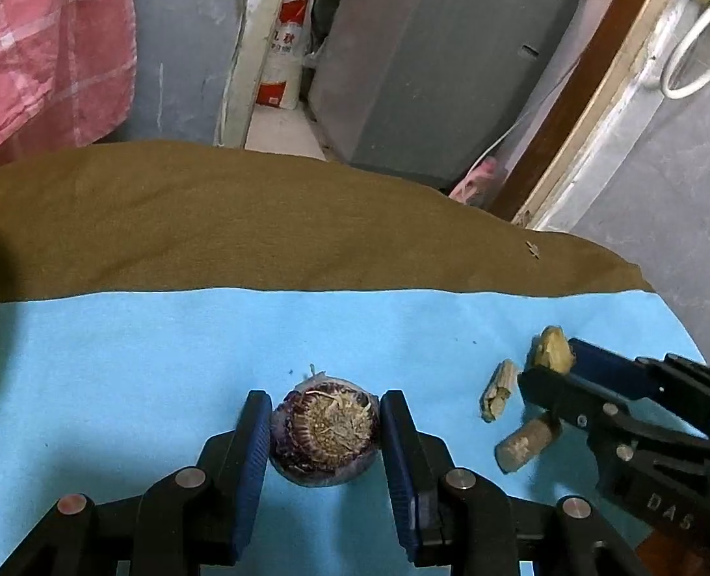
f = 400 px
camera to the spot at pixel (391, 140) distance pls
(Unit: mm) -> around 1089 millimetres
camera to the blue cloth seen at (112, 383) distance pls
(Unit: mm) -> around 102 millimetres
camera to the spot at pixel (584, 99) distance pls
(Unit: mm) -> around 720 millimetres
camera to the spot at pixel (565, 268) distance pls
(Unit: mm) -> around 230 millimetres
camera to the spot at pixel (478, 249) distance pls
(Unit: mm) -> around 206 millimetres
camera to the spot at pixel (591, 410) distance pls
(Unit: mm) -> around 136 millimetres
